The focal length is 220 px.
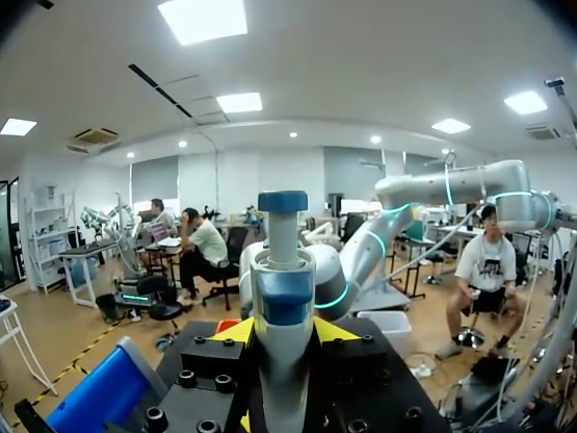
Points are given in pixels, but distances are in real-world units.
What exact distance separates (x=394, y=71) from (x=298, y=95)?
1.359 m

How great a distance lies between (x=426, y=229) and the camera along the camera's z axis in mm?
3742

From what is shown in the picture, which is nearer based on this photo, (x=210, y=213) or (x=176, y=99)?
(x=176, y=99)

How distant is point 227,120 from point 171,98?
1.280 m

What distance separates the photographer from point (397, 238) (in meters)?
2.508

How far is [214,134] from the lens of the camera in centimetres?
396.3

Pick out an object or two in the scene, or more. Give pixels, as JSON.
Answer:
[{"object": "pipette", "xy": [282, 321]}]

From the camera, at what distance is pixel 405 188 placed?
23.49 inches

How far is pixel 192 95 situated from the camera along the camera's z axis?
2.359 m

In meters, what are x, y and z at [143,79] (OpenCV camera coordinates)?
(-1.499, -1.509, 1.635)

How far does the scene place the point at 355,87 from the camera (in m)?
2.441

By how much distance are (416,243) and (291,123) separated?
2765 mm

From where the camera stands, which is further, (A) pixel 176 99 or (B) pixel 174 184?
(B) pixel 174 184

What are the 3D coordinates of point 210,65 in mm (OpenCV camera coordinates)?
(-770, -1576, 1771)

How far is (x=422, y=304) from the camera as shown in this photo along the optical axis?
6.996 ft

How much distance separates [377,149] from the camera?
17.882 feet

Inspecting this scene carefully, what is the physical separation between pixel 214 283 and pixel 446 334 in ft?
9.766

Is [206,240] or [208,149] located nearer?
[206,240]
